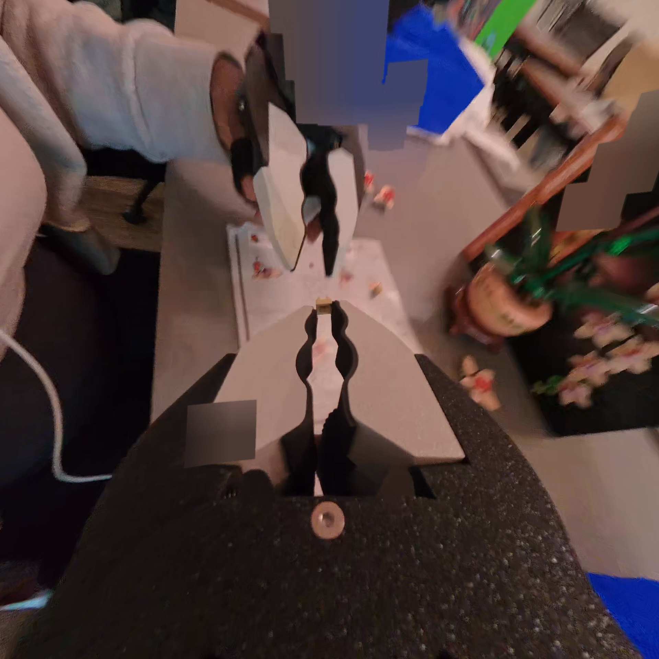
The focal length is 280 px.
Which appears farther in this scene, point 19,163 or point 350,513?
point 19,163

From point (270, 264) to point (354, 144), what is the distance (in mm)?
124

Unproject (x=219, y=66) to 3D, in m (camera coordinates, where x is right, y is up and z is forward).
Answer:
(-0.083, 0.198, 0.209)

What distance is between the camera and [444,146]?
1.818ft

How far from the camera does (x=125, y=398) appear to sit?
0.282 metres

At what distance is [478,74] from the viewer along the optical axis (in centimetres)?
48.9

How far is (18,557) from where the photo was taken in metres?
0.210

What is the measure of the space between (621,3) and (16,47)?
639.0 centimetres

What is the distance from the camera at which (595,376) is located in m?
0.265

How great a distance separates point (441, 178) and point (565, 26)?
320.3 centimetres

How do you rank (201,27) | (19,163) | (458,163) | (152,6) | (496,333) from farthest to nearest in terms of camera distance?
(152,6) > (458,163) > (201,27) > (496,333) > (19,163)

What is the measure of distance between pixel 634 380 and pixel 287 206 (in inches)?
12.66

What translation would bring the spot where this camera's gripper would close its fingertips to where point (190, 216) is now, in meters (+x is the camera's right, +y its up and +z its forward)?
(-0.130, 0.097, 0.118)

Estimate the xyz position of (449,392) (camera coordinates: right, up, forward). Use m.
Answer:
(0.035, -0.018, 0.080)

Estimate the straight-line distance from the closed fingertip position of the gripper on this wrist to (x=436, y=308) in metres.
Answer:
0.227

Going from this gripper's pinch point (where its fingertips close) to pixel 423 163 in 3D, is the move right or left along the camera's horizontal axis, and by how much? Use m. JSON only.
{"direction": "right", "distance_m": 0.166}

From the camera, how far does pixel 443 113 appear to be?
0.512 m

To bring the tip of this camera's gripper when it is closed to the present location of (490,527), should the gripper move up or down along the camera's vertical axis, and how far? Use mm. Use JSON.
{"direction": "down", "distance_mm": 47}

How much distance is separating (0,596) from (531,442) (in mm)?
463

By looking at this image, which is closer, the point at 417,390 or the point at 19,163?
the point at 417,390

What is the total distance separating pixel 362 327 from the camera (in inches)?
4.23

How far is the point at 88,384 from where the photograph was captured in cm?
24.0

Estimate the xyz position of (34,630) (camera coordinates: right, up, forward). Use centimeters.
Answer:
(-4.3, -4.4, 4.1)

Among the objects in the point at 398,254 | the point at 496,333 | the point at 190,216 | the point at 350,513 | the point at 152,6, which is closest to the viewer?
the point at 350,513

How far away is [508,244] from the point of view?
0.342 m

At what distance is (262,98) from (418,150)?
17.66 inches

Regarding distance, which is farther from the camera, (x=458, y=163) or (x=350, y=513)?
(x=458, y=163)
